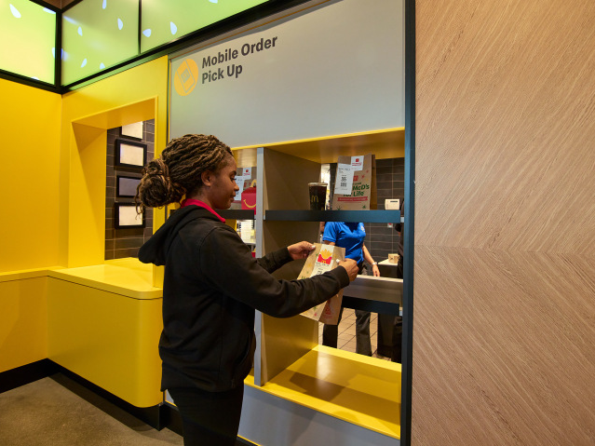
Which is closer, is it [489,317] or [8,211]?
[489,317]

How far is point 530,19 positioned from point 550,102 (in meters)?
0.31

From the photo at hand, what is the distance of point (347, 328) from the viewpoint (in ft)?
16.9

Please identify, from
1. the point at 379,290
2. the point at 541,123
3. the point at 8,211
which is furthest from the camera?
the point at 8,211

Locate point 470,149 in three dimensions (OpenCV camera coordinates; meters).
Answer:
(0.66, -0.28, 1.34)

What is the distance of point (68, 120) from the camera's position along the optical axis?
3364 mm

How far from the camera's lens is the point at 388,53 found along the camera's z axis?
1665mm

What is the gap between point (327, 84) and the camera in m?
1.88

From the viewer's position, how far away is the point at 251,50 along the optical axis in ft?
7.13

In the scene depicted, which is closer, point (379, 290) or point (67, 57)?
point (379, 290)

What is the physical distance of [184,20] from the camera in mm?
2487

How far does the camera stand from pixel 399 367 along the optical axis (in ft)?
7.43

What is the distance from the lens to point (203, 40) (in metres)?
2.36

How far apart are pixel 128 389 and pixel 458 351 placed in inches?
87.6

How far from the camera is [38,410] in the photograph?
2.79 meters

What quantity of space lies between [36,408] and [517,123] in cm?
365

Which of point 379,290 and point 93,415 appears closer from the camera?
point 379,290

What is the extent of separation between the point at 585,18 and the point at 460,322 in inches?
44.6

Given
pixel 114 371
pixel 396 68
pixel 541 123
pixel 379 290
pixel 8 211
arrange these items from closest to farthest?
1. pixel 541 123
2. pixel 396 68
3. pixel 379 290
4. pixel 114 371
5. pixel 8 211

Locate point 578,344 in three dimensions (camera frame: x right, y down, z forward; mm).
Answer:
(950, 409, 1174)

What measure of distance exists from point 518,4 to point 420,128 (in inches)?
20.7

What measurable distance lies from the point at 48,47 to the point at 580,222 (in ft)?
14.0

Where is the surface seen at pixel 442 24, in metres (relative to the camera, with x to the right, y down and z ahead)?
(0.58, -0.79, 1.40)
